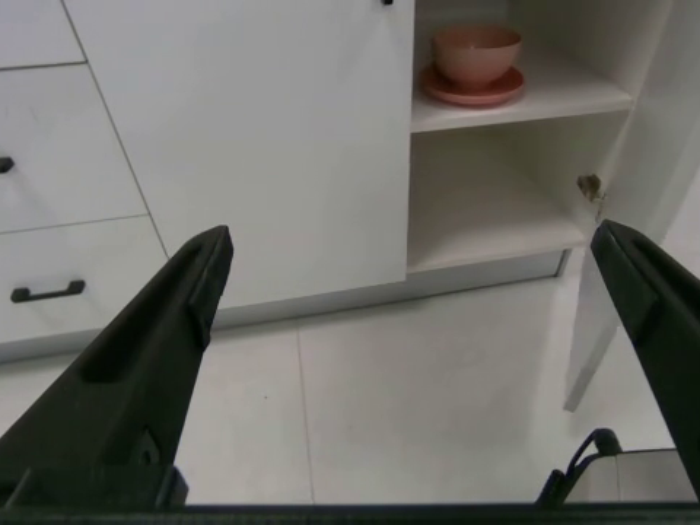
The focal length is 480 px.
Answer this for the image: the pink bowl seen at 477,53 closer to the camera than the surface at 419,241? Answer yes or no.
yes
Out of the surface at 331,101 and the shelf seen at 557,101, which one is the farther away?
shelf seen at 557,101
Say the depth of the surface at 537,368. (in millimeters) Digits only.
838
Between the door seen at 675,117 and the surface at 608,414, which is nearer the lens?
door seen at 675,117
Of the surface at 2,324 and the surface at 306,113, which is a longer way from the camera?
surface at 2,324
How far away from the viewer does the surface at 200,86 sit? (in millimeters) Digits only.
605
